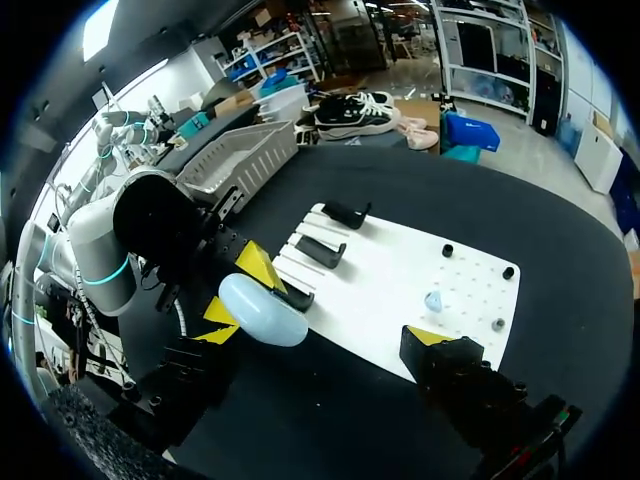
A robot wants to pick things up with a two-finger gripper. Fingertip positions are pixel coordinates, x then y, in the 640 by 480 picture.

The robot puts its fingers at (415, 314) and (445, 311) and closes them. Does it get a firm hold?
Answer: Yes

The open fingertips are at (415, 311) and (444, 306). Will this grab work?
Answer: Yes

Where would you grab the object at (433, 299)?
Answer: [[412, 312], [446, 305]]

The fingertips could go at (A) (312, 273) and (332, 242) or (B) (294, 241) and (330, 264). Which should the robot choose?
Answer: A

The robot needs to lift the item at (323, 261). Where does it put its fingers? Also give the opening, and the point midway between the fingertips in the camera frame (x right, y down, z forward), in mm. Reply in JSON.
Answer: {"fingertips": [[314, 273], [332, 243]], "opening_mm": 44, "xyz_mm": [-1, 8, 251]}

